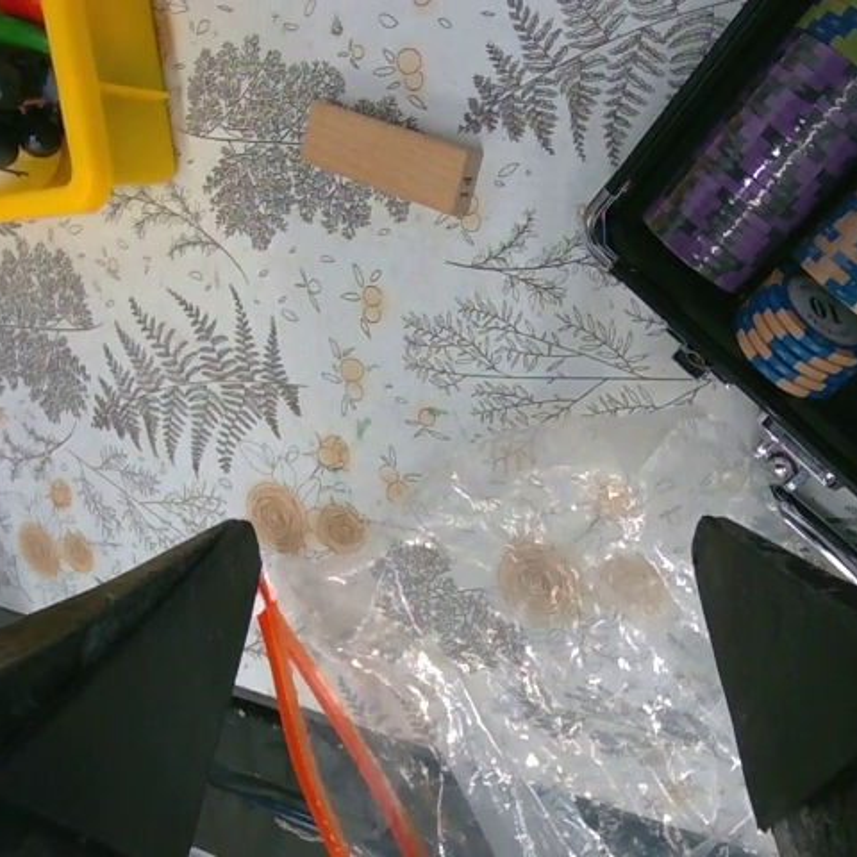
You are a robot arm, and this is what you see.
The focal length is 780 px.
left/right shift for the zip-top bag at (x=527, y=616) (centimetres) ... right: 2
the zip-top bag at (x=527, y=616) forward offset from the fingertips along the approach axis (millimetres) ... 81
